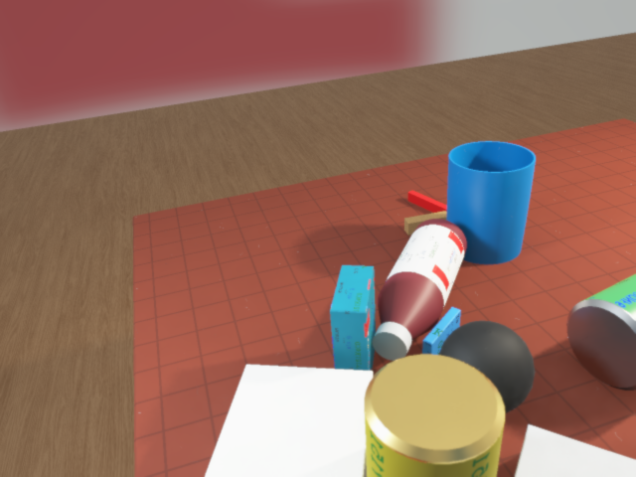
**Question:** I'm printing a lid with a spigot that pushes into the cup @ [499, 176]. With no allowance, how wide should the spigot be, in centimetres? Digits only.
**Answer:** 8.3

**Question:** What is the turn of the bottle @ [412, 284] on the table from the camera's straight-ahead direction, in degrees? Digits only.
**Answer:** 27

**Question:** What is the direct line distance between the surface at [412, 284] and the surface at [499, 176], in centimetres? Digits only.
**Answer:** 15.3

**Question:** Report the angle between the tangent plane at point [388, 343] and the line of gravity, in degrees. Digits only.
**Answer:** 0

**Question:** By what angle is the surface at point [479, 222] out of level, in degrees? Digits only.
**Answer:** 89

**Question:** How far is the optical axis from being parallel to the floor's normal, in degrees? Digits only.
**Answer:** 60

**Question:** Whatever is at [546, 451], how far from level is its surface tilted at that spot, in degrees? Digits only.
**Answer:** 0

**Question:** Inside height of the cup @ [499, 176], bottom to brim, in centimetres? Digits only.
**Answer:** 10.5

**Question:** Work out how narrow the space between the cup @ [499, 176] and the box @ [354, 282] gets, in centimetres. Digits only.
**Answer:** 16.4

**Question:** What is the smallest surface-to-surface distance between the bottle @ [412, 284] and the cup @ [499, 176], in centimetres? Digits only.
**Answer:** 1.4

